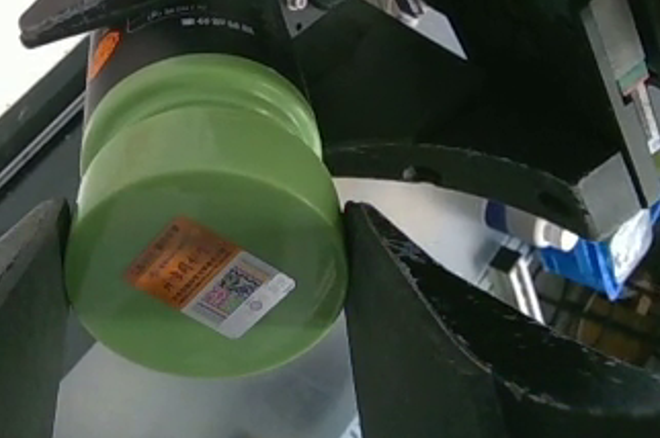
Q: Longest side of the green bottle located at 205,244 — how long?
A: 7.8 centimetres
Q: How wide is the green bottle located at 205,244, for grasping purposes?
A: 4.4 centimetres
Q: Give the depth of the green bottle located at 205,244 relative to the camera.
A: 13.5 centimetres
